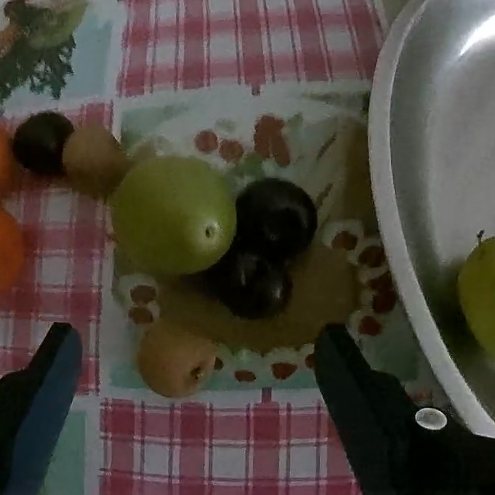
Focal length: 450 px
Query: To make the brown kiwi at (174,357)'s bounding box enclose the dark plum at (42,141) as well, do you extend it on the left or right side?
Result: Left.
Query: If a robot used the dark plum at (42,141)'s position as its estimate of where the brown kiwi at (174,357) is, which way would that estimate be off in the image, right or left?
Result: Left.
